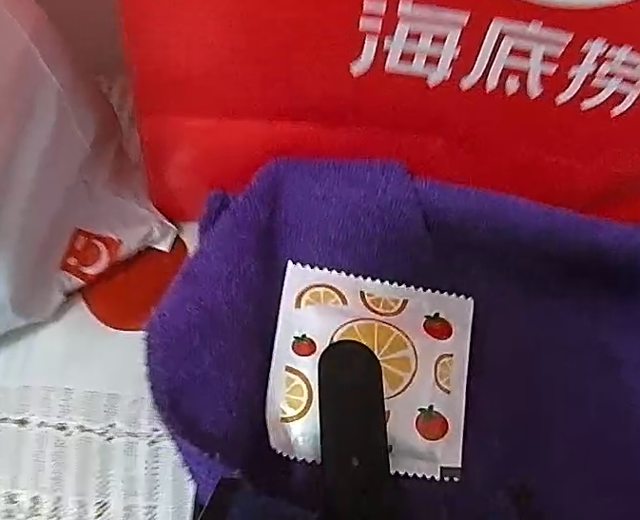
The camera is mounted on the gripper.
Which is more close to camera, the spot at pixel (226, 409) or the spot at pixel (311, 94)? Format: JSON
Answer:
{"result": "spot at pixel (226, 409)"}
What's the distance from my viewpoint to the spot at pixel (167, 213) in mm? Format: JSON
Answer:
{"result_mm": 221}
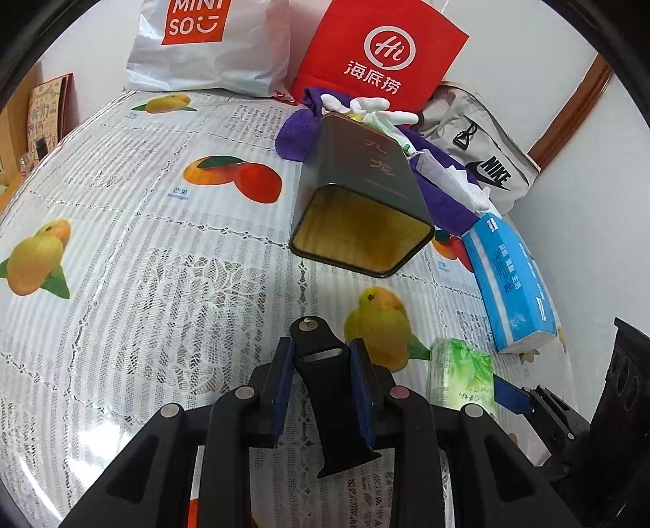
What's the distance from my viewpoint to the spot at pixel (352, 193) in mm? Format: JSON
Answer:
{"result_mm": 122}
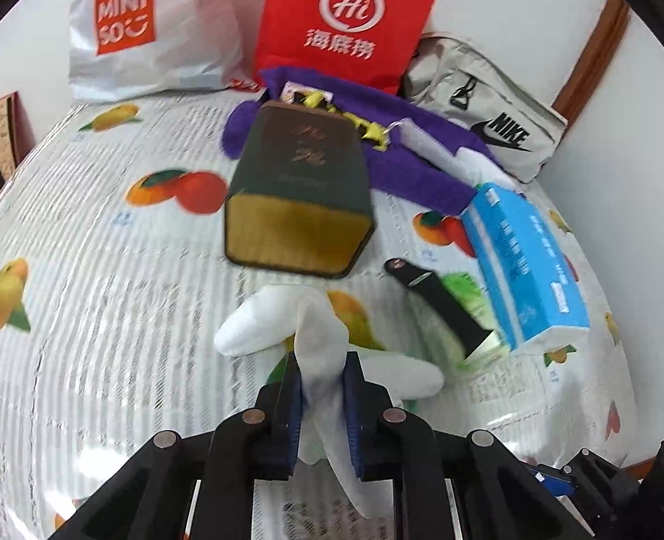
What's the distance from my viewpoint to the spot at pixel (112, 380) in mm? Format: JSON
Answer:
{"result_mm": 110}
